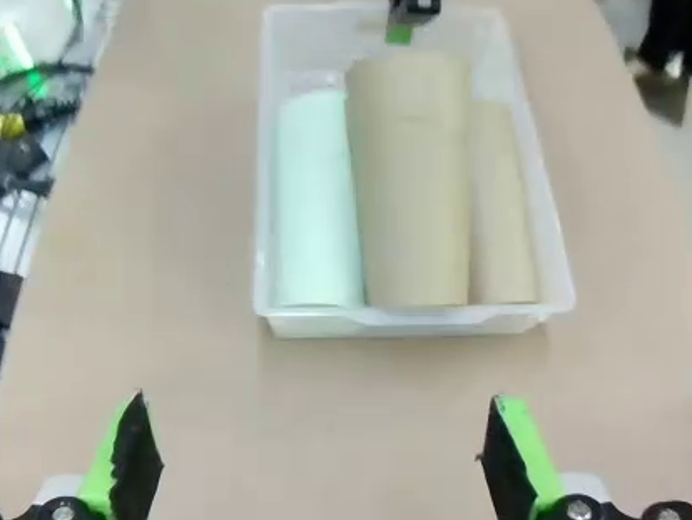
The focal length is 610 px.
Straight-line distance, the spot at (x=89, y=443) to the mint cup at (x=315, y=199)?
around 23.1 cm
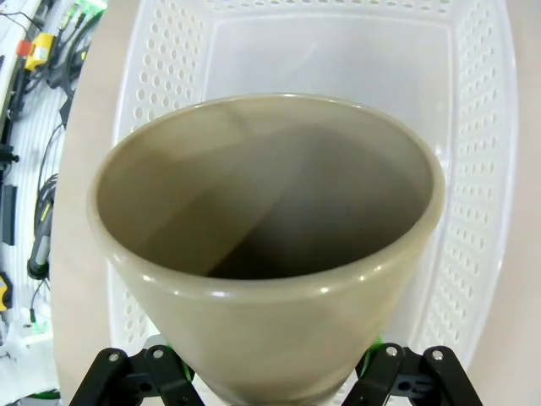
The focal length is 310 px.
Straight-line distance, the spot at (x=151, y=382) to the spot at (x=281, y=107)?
around 11.6 cm
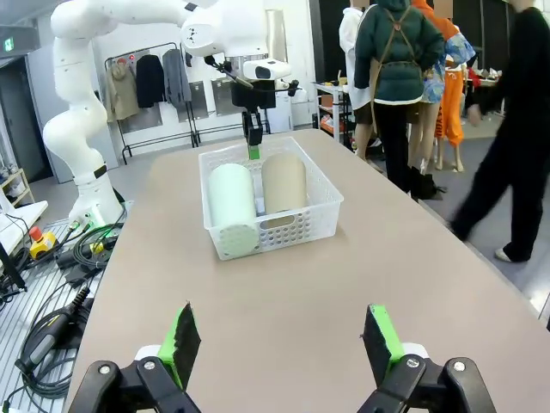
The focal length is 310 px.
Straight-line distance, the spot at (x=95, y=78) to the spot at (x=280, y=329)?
around 391.9 cm
